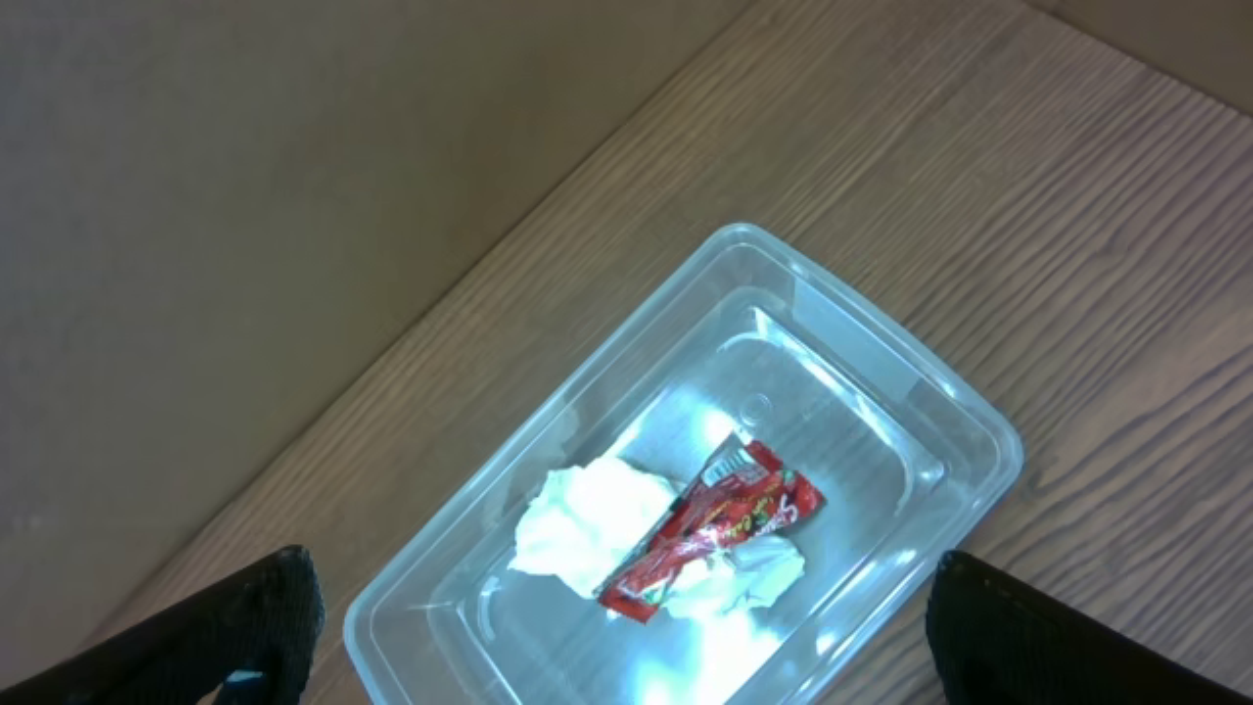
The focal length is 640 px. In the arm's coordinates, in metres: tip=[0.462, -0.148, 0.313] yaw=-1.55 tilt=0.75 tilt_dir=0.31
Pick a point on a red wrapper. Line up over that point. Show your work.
Red wrapper: pixel (746, 498)
Going straight down, the gripper lands at: (751, 548)
Gap right in the image ≈ -0.001 m
Gap up in the image ≈ 0.028 m
Image right, in the arm's axes = (cos(yaw), sin(yaw)) = (cos(-1.55), sin(-1.55)) = (0.021, -1.000)
Image up, in the arm's axes = (-sin(yaw), cos(yaw)) = (1.000, 0.021)
Move = gap right · image right + gap up · image up = -0.001 · (0.021, -1.000) + 0.028 · (1.000, 0.021) = (0.028, 0.002) m
New position = tip + move = (0.462, -0.148) + (0.028, 0.002) = (0.490, -0.146) m
Length of the move = √(0.028² + 0.002²) = 0.028 m
Already lined up (within 0.02 m)? 0.028 ≥ 0.02, so no
